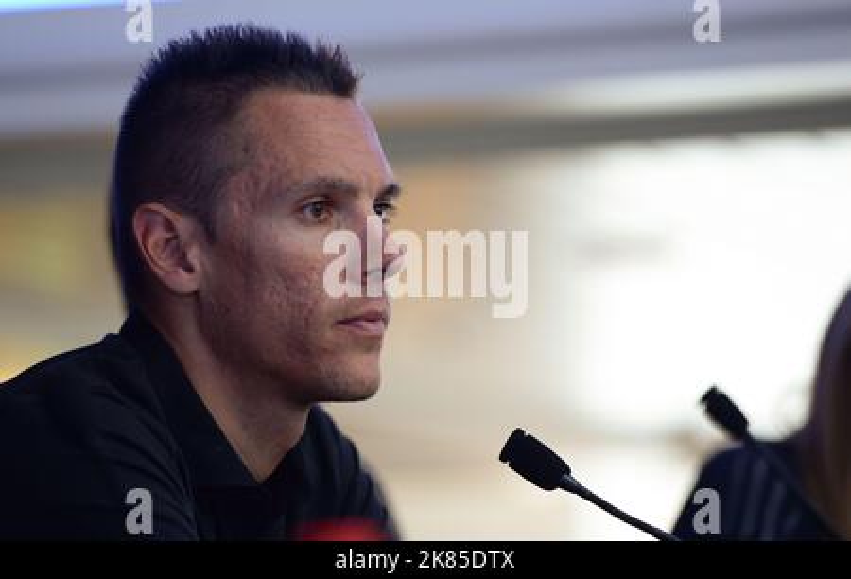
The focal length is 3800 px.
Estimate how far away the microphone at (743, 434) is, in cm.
241.3
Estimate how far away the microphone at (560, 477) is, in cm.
234.4
